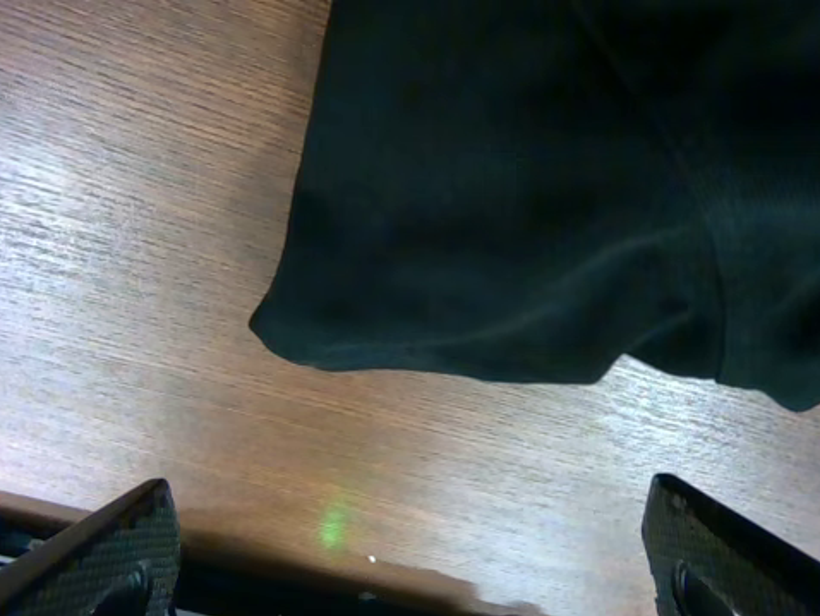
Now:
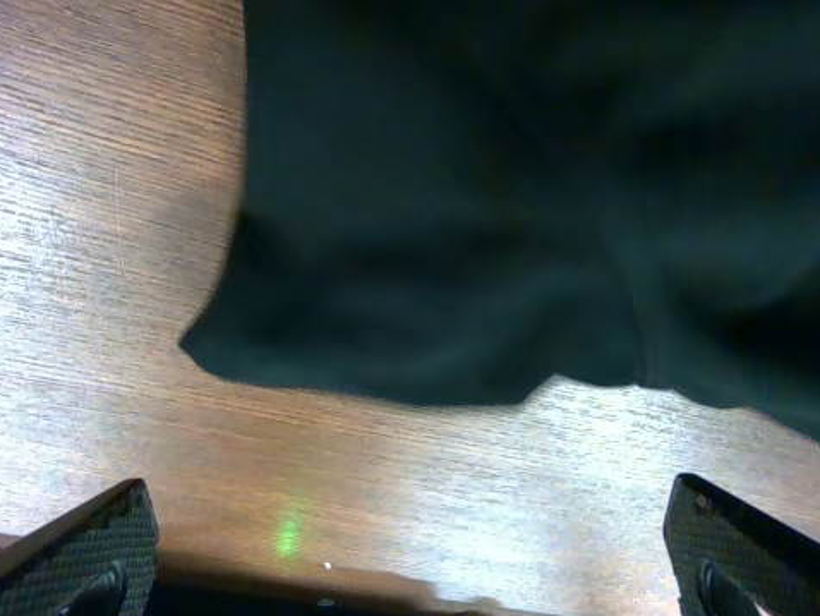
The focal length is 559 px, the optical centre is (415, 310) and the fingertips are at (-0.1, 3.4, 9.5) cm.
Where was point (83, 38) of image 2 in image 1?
[177, 28]
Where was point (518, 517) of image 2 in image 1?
[568, 523]
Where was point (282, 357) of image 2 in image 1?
[345, 335]
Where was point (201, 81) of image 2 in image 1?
[287, 72]
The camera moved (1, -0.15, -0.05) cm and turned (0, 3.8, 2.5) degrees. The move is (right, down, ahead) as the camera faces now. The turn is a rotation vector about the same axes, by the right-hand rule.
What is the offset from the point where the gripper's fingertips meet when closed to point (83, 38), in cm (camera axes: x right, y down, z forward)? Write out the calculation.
Match in image 1: (177, 28)
Lens distortion: small
With the camera's turn undone = (177, 28) rotated by (0, -3.8, -2.5) degrees = (119, 31)
Shift in x = 119 - 83 = 36 px
Pixels from centre = 119 - 415 = -296 px
Depth = (focal length * move right - pixels from centre * move ahead) / shift = (559 * 1 - (-296) * (-0.05)) / 36 = (559 - 14.8) / 36 = 544.2 / 36 = 15.1 cm
Right of the camera = (x - centre x) * depth / focal length = (83 - 415) * 15.1 / 559 = -9.0 cm
Down from the camera = (y - centre y) * depth / focal length = (38 - 310) * 15.1 / 559 = -7.3 cm
From the fingertips = (right, down, depth) - fingertips = (-9.0, -7.3, 15.1) - (-0.1, 3.4, 9.5) = (-8.9, -10.7, 5.6) cm
Between the fingers? no
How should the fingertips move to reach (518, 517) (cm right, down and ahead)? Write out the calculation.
Match in image 1: (568, 523)
Lens distortion: small
With the camera's turn undone = (568, 523) rotated by (0, -3.8, -2.5) degrees = (538, 514)
Shift in x = 538 - 518 = 20 px
Pixels from centre = 538 - 415 = 123 px
Depth = (focal length * move right - pixels from centre * move ahead) / shift = (559 * 1 - 123 * (-0.05)) / 20 = (559 - (-6.15)) / 20 = 565.15 / 20 = 28.3 cm
Right of the camera = (x - centre x) * depth / focal length = (518 - 415) * 28.3 / 559 = 5.2 cm
Down from the camera = (y - centre y) * depth / focal length = (517 - 310) * 28.3 / 559 = 10.5 cm
From the fingertips = (right, down, depth) - fingertips = (5.2, 10.5, 28.3) - (-0.1, 3.4, 9.5) = (5.3, 7.1, 18.8) cm
Between the fingers? no
